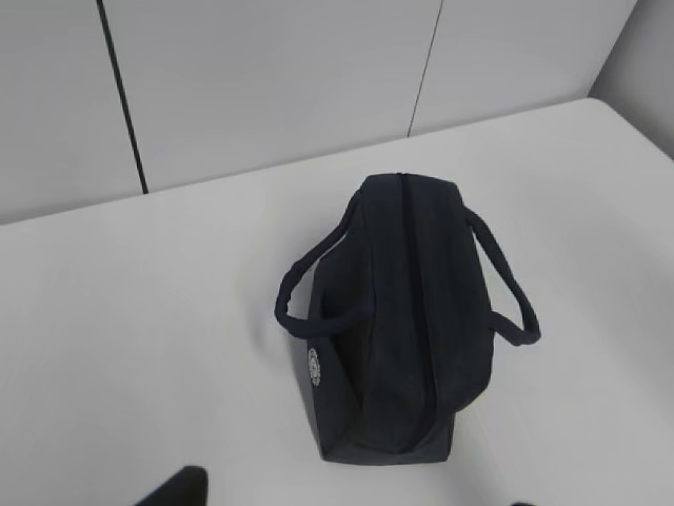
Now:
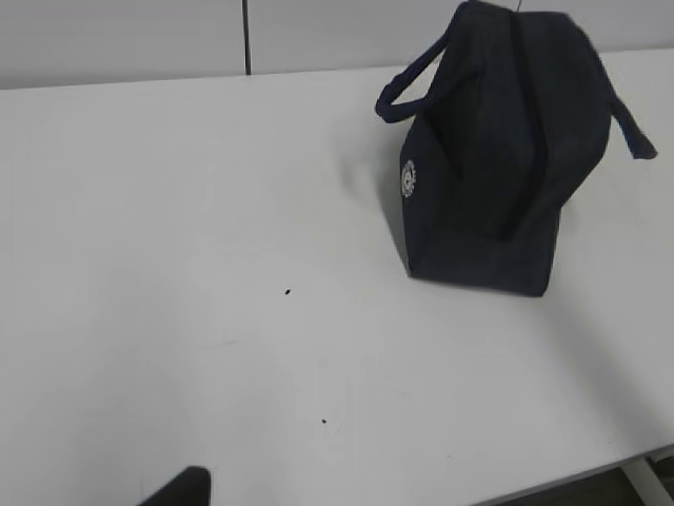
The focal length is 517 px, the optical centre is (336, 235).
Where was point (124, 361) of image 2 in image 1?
out of view
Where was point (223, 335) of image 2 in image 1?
out of view
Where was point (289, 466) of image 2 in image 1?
out of view
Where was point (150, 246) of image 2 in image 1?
[128, 488]
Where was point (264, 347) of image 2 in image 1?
out of view
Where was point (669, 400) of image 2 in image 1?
out of view
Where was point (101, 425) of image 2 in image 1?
out of view
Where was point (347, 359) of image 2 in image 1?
out of view
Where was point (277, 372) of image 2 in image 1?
out of view
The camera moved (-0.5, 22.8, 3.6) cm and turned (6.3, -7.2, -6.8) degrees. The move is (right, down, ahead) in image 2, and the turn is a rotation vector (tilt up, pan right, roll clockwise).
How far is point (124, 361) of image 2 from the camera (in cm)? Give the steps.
Same point in image 1: out of view, so can't triangulate
Depth by eye ≈ 33.4 cm
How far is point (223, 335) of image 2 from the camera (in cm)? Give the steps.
Same point in image 1: out of view, so can't triangulate
Depth by eye ≈ 34.9 cm
